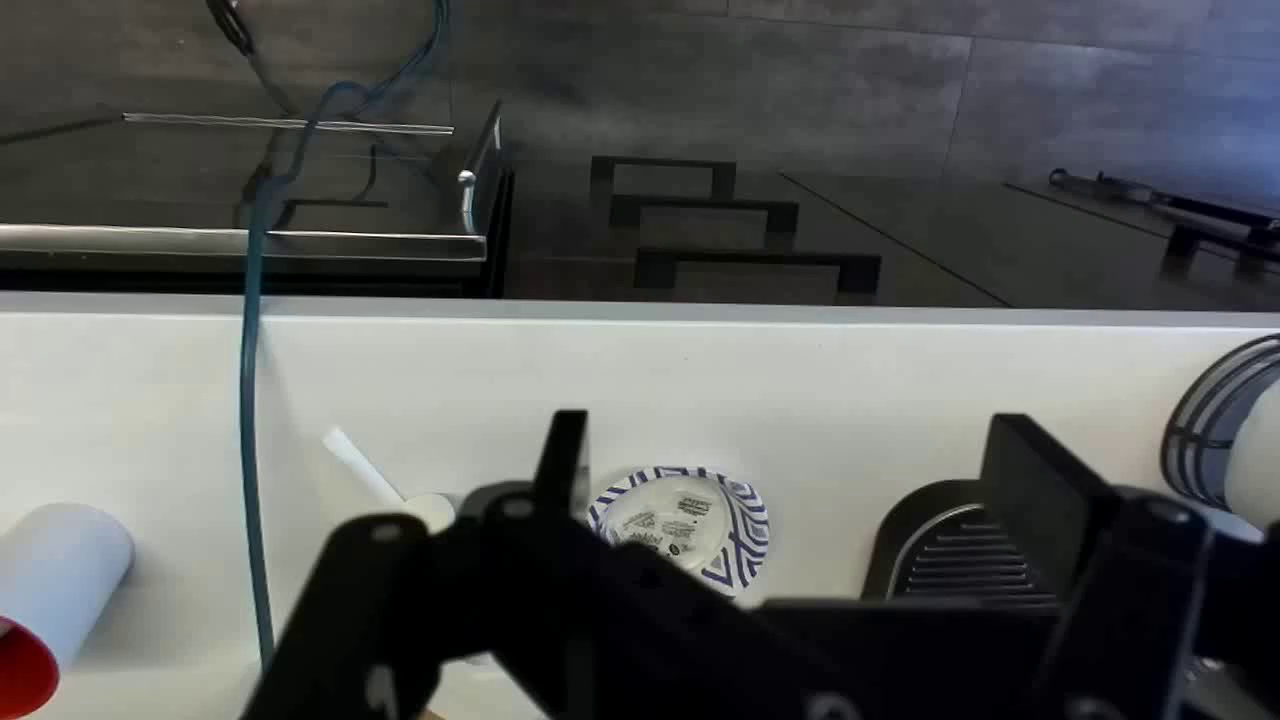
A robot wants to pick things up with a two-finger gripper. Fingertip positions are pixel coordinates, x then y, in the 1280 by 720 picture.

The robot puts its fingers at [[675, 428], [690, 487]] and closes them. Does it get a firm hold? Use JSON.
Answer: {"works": true}

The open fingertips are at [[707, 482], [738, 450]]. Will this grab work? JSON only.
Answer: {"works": true}

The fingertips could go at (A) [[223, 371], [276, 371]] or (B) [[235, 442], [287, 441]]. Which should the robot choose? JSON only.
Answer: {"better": "B", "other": "off_balance"}

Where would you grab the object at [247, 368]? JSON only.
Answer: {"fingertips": [[226, 494], [300, 449]]}

